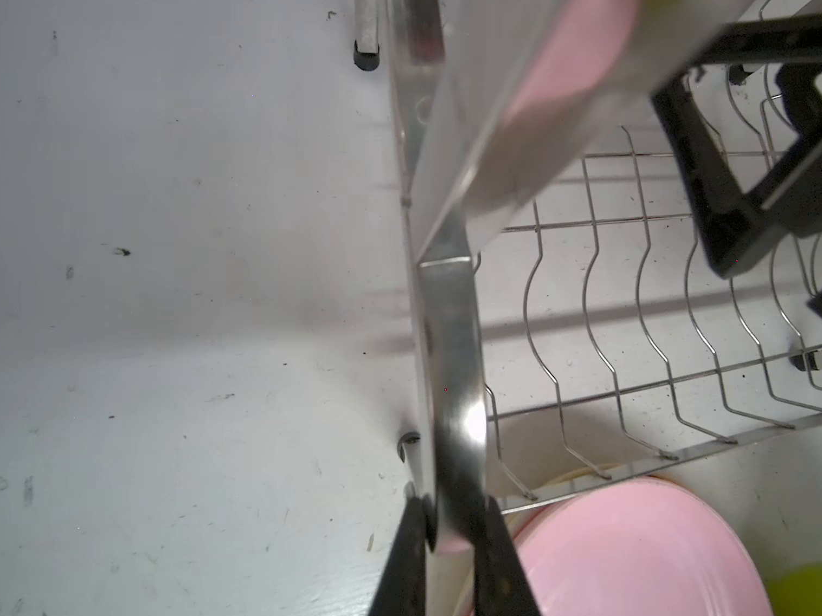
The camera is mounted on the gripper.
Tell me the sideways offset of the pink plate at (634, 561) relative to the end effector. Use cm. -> Right 10.7 centimeters.
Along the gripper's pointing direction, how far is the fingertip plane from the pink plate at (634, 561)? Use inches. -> 2.5 inches.
